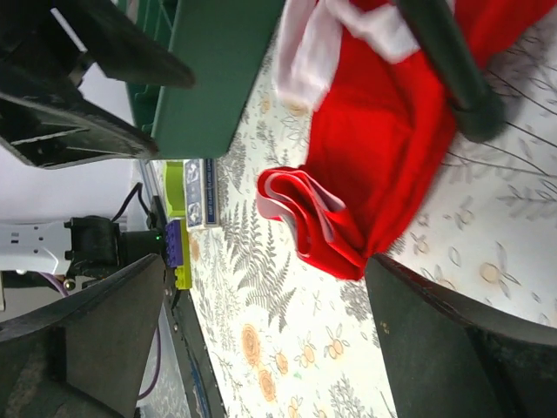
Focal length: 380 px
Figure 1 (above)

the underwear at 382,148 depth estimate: 7.7 in.
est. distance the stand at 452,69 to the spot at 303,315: 8.2 in.
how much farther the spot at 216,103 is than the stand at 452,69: 8.3 in.
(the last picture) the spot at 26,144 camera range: 8.4 in.
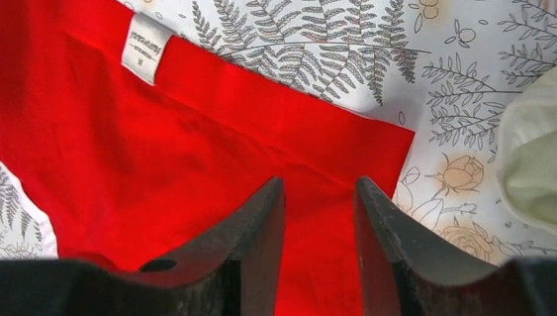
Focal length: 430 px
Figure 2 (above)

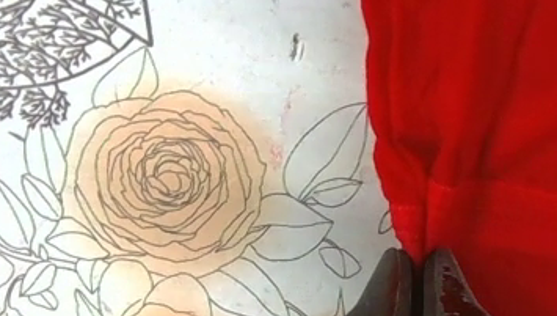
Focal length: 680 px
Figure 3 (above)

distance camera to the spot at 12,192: 6.0 in.
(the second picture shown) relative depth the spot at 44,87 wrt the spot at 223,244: 9.4 in.
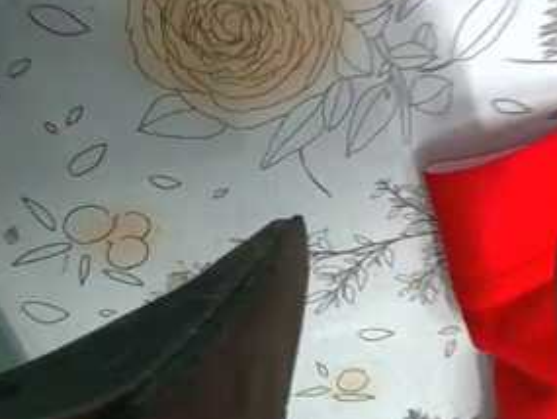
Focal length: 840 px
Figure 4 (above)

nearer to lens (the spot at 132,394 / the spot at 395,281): The spot at 132,394.
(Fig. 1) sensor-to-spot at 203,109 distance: 13.2 in.
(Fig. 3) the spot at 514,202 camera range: 5.6 in.
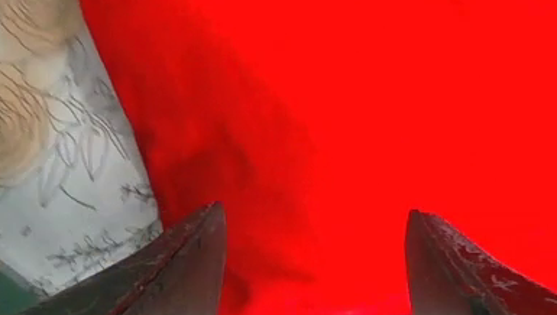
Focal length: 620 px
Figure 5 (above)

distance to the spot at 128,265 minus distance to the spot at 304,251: -4.1 in.
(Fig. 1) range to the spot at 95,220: 21.5 in.
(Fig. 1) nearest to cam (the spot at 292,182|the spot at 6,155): The spot at 292,182.
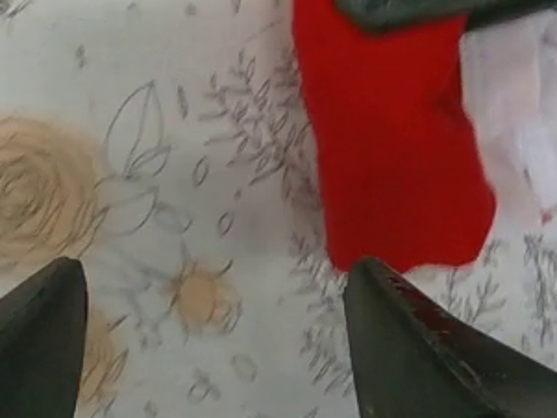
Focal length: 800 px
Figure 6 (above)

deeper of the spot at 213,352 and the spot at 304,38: The spot at 213,352.
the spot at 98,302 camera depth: 8.1 in.
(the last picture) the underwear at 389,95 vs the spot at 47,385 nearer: The spot at 47,385.
